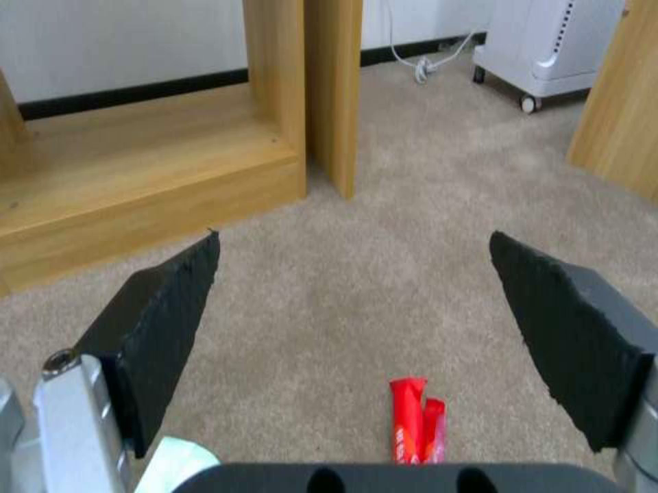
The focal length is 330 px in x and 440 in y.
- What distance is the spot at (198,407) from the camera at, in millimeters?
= 452
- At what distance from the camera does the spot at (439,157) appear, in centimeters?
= 90.2
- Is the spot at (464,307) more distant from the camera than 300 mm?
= Yes
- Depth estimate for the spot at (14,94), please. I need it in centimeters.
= 90.0
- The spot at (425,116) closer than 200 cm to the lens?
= Yes
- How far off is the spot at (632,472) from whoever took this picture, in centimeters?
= 7.0
